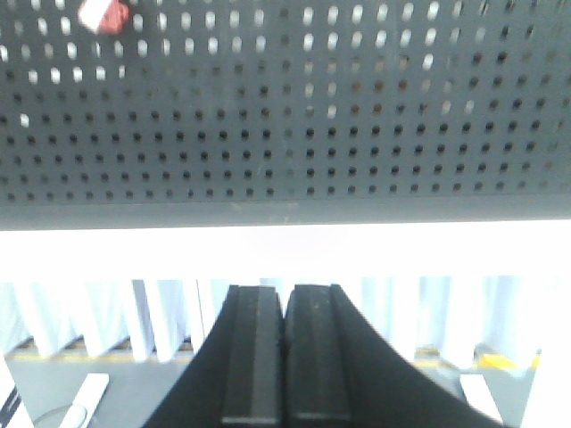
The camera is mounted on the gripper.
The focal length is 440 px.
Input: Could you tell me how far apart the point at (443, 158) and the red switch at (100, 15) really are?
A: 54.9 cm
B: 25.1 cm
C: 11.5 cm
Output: B
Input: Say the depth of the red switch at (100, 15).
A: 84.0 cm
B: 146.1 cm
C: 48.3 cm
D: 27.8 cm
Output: D
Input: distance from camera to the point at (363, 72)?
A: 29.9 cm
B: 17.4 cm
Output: A
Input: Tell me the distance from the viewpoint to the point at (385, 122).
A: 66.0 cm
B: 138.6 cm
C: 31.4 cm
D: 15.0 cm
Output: C
